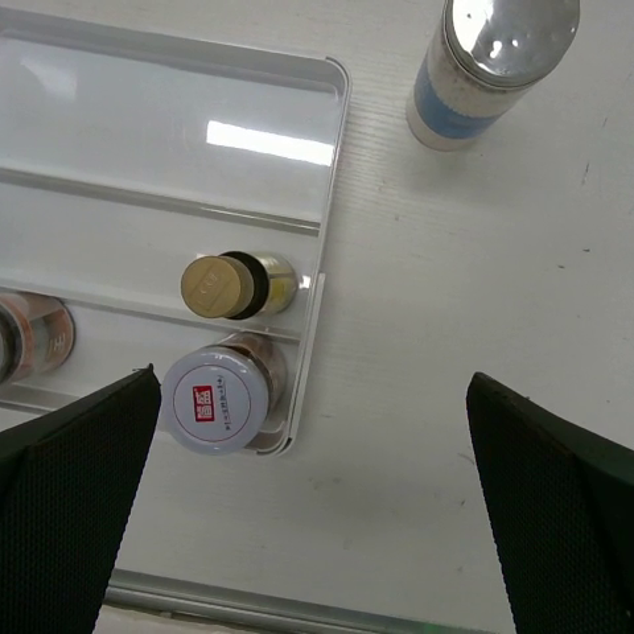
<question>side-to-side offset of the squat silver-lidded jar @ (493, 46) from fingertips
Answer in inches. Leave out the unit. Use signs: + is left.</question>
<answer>-3.0</answer>
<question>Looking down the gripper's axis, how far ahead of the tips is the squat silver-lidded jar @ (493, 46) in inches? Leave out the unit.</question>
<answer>6.2</answer>
